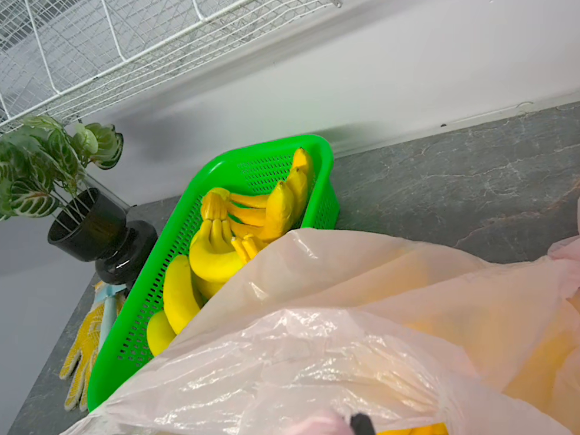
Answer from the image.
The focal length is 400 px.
closer to camera: the point at x=21, y=286 or the point at x=424, y=39? point at x=424, y=39
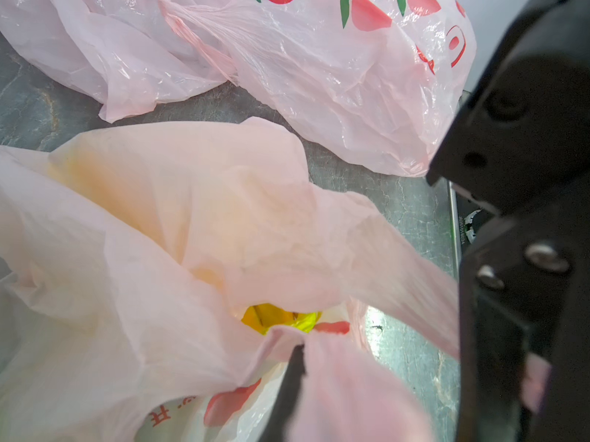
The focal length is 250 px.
closer to camera: the point at x=329, y=166 or the point at x=290, y=403? point at x=290, y=403
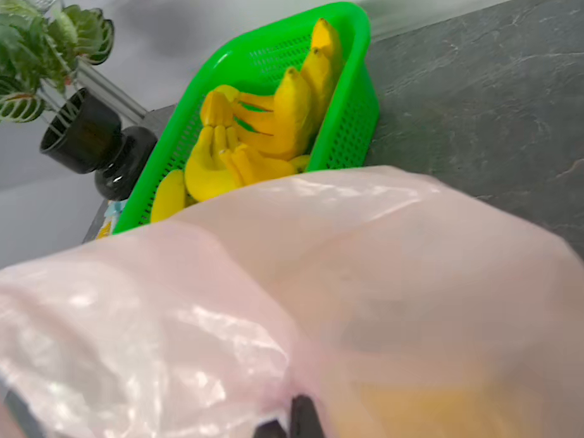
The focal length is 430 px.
closer to camera: the point at x=219, y=11 or the point at x=379, y=133? point at x=379, y=133
